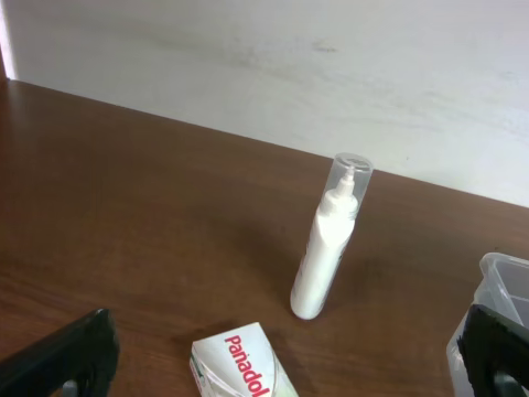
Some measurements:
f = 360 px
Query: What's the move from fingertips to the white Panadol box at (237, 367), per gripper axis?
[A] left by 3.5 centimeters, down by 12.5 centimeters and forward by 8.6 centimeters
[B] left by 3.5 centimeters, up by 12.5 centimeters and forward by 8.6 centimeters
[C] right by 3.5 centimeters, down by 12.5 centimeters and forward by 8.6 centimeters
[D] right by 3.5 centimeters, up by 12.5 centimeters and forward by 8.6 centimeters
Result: A
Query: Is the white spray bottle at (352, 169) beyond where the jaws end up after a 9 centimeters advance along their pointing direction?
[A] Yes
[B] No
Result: A
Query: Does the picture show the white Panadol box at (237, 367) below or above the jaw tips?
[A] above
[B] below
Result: B
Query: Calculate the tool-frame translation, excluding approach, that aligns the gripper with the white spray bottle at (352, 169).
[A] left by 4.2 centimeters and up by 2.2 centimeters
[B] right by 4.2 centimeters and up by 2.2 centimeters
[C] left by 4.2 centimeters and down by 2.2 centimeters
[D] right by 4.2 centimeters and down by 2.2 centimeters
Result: D
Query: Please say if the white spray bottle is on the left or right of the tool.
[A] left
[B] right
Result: B
